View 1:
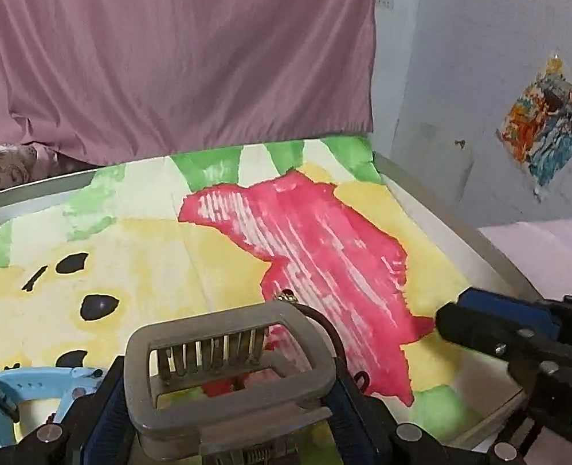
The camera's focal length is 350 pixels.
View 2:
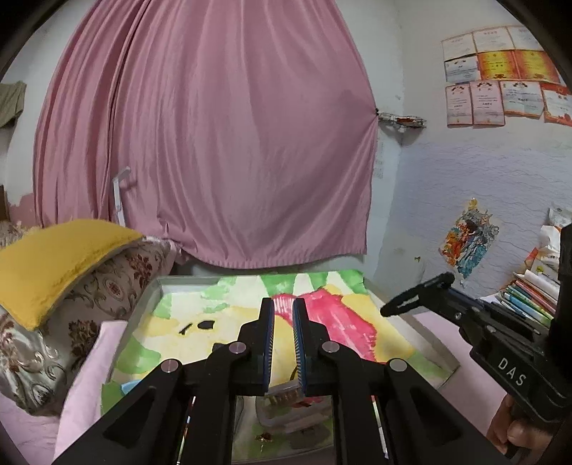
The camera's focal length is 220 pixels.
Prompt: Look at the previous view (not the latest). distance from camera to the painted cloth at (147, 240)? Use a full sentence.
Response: The camera sees the painted cloth at (147, 240) at a depth of 0.222 m.

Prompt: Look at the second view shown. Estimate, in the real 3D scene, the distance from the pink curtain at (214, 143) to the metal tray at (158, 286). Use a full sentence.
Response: The distance of the pink curtain at (214, 143) from the metal tray at (158, 286) is about 0.992 m.

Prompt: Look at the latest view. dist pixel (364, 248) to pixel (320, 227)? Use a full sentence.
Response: The vector from pixel (364, 248) to pixel (320, 227) has a length of 0.362 m.

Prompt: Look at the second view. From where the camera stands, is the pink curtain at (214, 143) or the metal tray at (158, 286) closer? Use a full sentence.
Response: From the camera's viewpoint, the closer of the pink curtain at (214, 143) and the metal tray at (158, 286) is the metal tray.

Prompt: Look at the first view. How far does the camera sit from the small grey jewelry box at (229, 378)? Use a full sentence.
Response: The depth of the small grey jewelry box at (229, 378) is 0.113 m.

